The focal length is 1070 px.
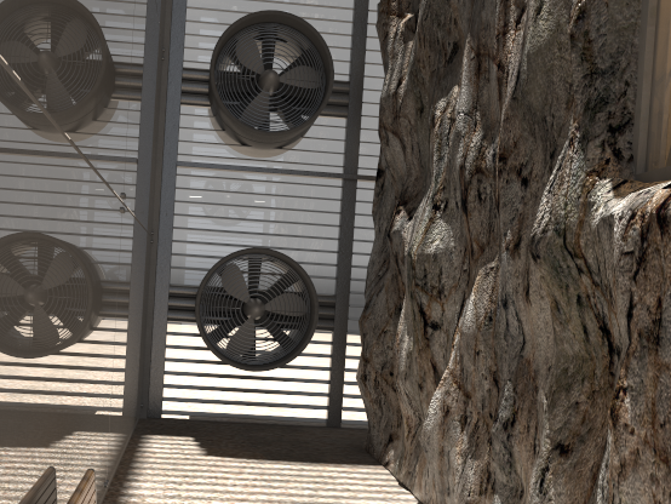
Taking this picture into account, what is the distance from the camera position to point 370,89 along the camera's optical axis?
15632 millimetres

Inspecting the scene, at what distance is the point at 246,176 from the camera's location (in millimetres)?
15363

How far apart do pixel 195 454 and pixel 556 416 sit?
6.29 meters

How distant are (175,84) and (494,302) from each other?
8.28 m

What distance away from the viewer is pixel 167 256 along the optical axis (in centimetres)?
1504

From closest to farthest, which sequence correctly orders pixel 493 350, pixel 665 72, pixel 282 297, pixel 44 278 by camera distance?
pixel 44 278, pixel 665 72, pixel 493 350, pixel 282 297

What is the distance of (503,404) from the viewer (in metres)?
7.59

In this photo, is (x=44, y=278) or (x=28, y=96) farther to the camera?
(x=44, y=278)

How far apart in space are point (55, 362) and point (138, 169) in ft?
19.6

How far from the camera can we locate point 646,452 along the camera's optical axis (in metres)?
4.96

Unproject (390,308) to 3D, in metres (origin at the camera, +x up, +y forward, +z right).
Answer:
(-0.65, 12.29, 0.63)

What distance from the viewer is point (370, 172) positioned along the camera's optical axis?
51.2ft

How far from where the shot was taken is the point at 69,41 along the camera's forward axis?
4973 millimetres

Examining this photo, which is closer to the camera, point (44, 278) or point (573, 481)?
point (44, 278)

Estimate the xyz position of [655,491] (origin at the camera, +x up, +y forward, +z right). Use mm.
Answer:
(-1091, 4882, 1460)

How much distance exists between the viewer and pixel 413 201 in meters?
11.7

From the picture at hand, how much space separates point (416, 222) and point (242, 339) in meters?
4.31

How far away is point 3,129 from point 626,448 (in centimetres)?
324

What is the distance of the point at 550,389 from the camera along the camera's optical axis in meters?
6.62

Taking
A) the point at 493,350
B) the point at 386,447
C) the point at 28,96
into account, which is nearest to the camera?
the point at 28,96

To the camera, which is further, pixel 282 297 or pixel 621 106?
pixel 282 297

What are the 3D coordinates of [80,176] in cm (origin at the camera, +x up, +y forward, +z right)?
(40, 571, -136)

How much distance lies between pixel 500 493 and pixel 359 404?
791 cm
